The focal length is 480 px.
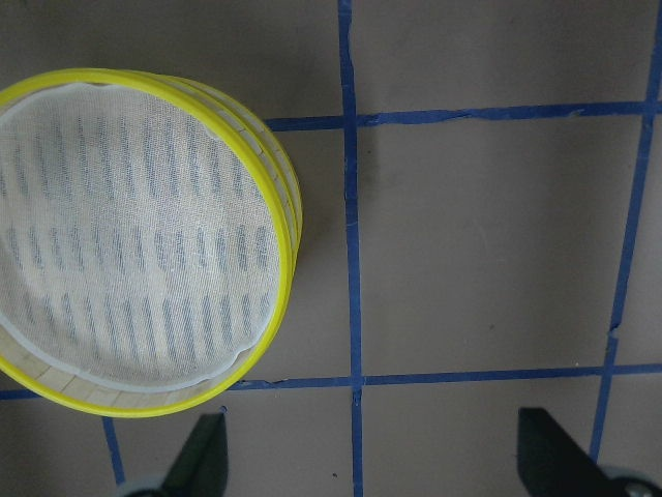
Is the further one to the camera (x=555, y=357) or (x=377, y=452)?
(x=377, y=452)

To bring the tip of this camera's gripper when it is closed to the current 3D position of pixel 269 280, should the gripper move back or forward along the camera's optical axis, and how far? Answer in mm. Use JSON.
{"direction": "forward", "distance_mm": 164}

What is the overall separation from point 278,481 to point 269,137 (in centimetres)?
34.8

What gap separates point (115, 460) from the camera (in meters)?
0.481

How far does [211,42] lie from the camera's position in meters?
0.360

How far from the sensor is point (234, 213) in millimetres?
313

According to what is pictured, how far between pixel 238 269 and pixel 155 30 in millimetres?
193

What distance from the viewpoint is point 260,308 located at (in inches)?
13.01

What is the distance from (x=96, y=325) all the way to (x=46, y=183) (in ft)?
0.340

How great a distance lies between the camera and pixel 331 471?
0.485m

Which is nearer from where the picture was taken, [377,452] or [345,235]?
[345,235]

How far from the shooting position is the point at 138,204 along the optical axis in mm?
316

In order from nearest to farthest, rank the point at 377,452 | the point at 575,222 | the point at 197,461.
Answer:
the point at 197,461 < the point at 575,222 < the point at 377,452

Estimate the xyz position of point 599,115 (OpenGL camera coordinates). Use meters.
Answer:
(0.207, 0.103, -0.377)

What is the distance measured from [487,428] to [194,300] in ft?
1.034

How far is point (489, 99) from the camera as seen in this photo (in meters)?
0.373

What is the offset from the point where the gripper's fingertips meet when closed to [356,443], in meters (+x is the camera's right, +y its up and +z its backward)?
(0.008, -0.137, -0.315)

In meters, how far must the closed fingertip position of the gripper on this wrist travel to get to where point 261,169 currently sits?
0.159

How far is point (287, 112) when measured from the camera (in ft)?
1.233

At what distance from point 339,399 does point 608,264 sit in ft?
0.892

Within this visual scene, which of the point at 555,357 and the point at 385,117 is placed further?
the point at 555,357

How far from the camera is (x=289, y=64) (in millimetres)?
365

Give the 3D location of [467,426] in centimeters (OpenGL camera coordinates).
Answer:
(12.7, -17.7, -46.9)

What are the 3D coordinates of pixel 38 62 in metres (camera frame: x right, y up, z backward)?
(-0.228, 0.140, -0.363)

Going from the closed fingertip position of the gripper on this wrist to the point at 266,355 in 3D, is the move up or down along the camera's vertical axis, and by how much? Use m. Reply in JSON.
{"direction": "down", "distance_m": 0.042}

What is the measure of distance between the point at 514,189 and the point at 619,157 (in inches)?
3.41

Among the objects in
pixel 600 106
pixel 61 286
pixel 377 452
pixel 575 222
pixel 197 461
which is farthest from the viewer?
pixel 377 452
